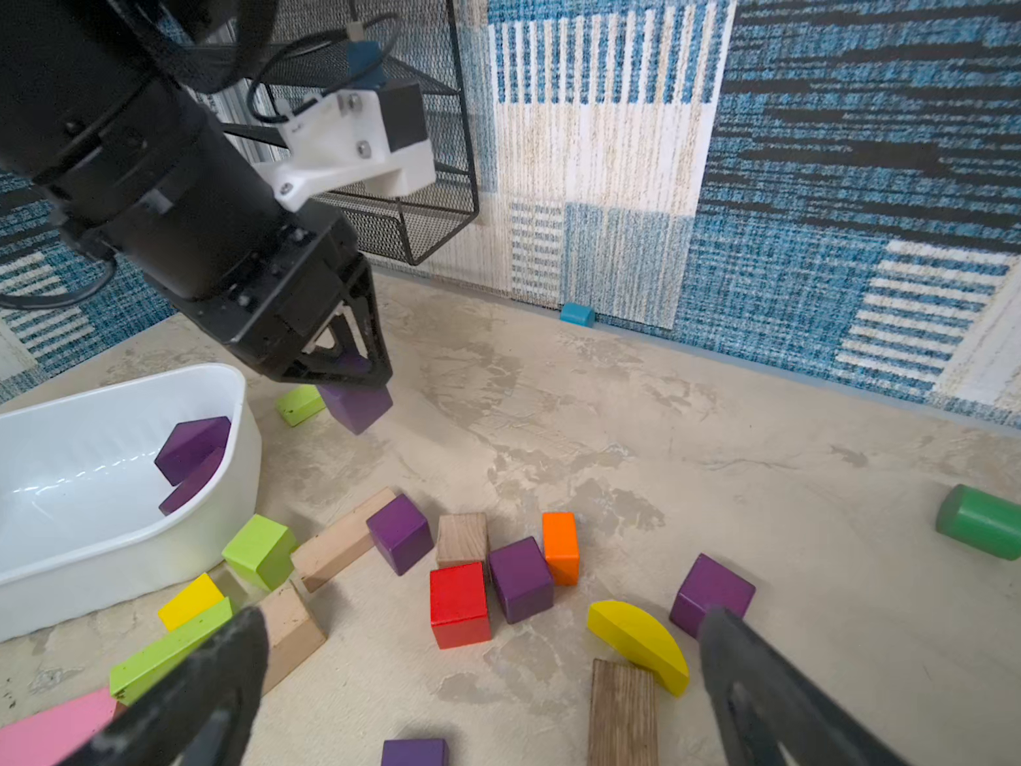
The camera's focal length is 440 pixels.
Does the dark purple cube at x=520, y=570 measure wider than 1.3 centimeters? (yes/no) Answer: yes
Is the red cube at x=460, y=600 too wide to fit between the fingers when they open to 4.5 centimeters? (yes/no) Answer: no
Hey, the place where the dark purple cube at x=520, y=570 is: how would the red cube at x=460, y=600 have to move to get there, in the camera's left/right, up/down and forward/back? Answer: right by 3.4 centimeters / up by 1.2 centimeters / forward by 1.0 centimeters
